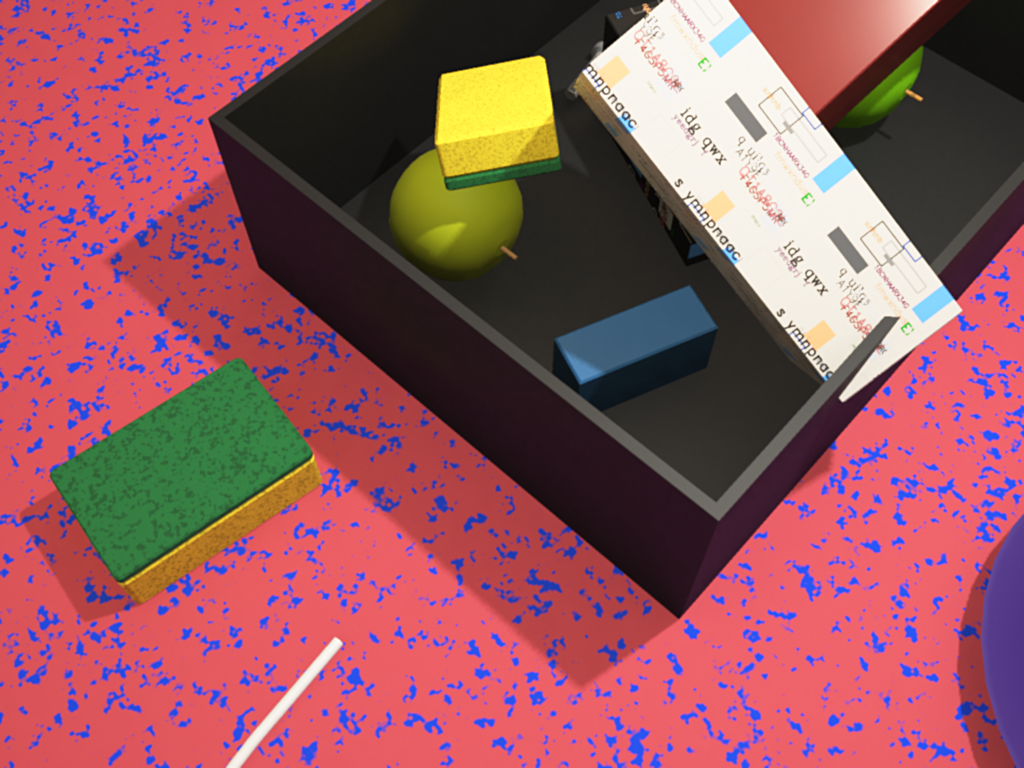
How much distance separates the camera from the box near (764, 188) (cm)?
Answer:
About 46 centimetres.
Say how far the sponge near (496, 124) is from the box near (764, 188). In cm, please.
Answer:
About 14 centimetres.
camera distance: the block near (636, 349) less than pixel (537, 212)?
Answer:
Yes.
